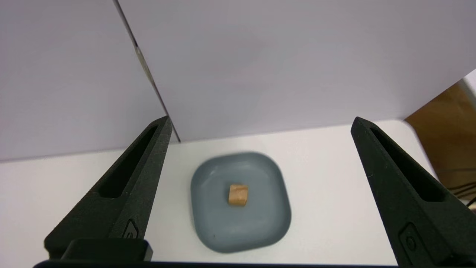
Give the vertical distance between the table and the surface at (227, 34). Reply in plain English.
The surface at (227, 34) is 224 millimetres above the table.
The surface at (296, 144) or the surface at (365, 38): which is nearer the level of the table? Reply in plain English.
The one that's lower is the surface at (296, 144).
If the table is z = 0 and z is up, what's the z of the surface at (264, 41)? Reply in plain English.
The surface at (264, 41) is 211 millimetres above the table.
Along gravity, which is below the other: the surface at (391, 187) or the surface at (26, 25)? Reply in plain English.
Of the surface at (391, 187) and the surface at (26, 25), the surface at (26, 25) is lower.
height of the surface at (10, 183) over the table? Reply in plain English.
Measured up from the table, the surface at (10, 183) is at 0 millimetres.
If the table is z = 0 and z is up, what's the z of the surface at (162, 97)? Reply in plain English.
The surface at (162, 97) is 137 millimetres above the table.
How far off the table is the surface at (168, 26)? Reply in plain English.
The surface at (168, 26) is 236 millimetres above the table.
